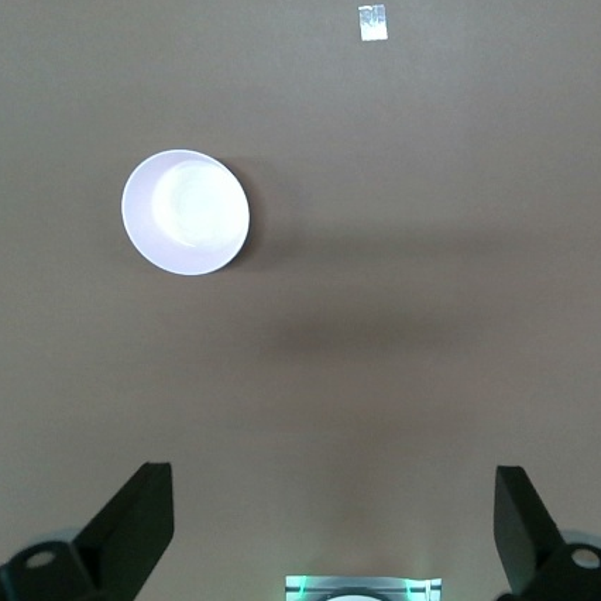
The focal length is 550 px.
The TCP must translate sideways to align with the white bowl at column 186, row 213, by 178 millimetres to the left.
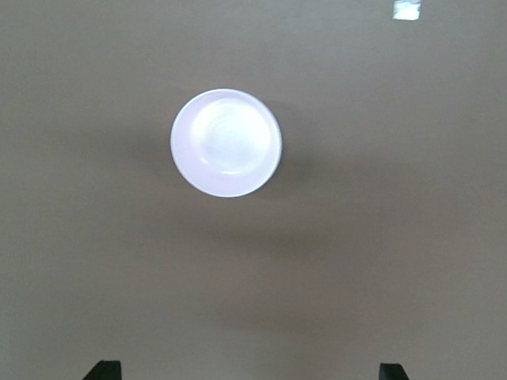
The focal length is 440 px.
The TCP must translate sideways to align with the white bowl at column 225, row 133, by 55 millimetres to the left.
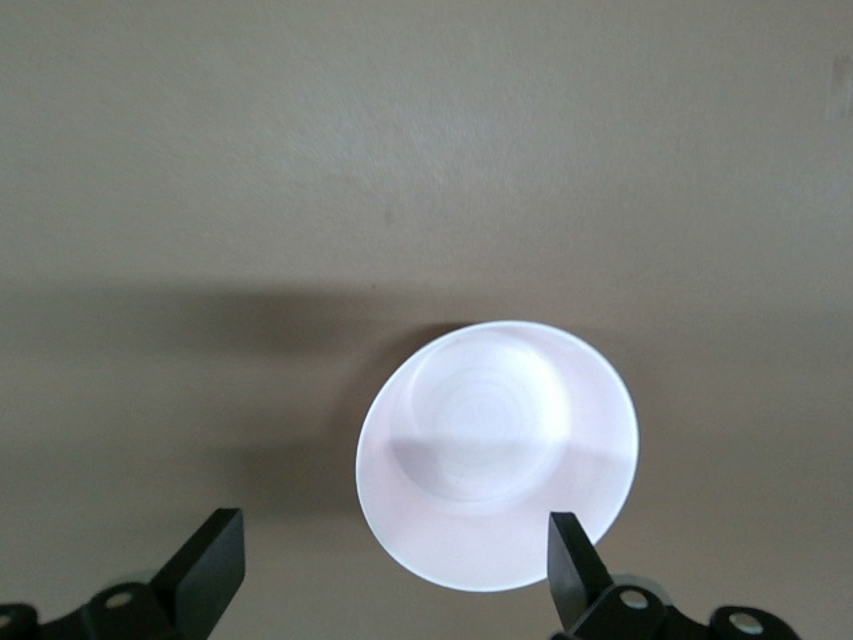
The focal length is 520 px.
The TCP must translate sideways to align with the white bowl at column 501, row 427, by 45 millimetres to the right.
